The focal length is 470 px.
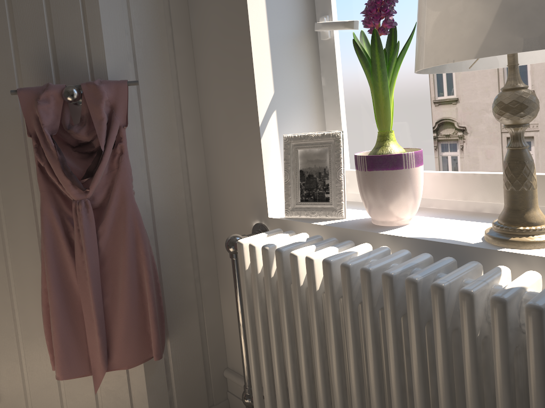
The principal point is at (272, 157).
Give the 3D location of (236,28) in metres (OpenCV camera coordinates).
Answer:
(-0.10, -0.36, 1.31)

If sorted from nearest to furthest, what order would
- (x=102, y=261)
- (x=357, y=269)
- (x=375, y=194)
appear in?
(x=357, y=269) < (x=375, y=194) < (x=102, y=261)

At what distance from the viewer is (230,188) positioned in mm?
1424

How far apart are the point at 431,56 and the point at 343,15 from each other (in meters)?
0.58

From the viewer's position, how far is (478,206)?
112 centimetres

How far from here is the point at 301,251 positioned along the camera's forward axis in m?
1.00

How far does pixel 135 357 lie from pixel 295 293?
2.03 ft

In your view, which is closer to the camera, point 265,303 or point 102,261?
point 265,303

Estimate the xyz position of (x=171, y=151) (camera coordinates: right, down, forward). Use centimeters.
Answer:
(-31, -2, 143)

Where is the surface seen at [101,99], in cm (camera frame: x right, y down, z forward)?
(-46, -16, 126)

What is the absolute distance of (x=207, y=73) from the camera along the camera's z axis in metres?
1.44

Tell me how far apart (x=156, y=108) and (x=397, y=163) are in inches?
29.1

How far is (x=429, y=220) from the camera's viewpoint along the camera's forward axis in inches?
42.7

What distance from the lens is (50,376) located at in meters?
1.39

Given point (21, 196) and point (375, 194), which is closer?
point (375, 194)

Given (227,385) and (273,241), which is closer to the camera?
(273,241)

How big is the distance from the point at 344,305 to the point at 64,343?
0.83 m

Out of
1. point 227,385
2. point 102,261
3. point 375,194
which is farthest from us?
point 227,385

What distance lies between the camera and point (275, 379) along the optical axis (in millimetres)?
1092

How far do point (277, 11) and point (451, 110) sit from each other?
55cm

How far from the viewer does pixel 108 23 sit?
4.28 feet

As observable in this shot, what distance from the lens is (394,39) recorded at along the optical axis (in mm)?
1130

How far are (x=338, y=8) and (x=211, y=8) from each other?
1.22 feet
